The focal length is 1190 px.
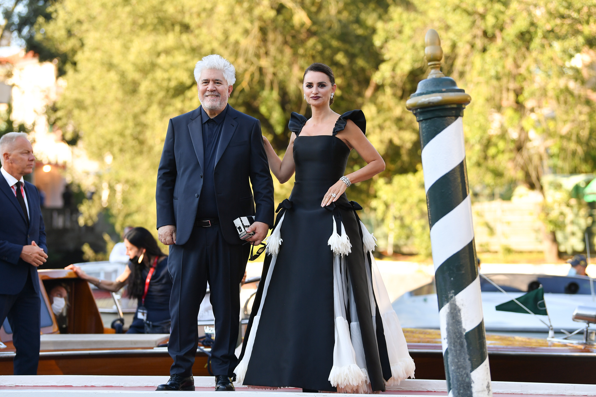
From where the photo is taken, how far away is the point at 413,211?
2484 centimetres

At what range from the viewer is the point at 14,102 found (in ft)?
137

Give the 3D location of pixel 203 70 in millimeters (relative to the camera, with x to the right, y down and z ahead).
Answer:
(-500, -681, 6289)

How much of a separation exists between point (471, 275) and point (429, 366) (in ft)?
15.0

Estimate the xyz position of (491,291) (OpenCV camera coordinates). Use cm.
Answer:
(246, 118, 1510)

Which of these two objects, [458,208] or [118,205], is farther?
[118,205]

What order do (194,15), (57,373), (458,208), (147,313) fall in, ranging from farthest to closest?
(194,15) → (147,313) → (57,373) → (458,208)

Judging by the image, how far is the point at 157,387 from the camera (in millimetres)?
5687

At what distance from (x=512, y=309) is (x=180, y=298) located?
14.8 feet

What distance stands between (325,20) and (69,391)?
19505 millimetres

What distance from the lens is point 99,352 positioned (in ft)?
28.2

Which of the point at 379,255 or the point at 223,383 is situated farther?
the point at 379,255

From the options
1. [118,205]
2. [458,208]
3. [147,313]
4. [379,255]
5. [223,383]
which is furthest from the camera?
[379,255]

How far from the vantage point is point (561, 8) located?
19.7 m

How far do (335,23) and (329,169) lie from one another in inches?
699

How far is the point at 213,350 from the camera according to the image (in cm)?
607

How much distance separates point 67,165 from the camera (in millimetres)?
36656

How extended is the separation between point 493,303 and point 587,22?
7529mm

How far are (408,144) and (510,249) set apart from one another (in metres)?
3.21

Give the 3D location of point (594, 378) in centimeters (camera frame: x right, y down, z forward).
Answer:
(223, 136, 893)

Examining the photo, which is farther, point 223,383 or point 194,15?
point 194,15

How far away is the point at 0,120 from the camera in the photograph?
1204 inches

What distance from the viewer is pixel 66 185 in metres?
41.2
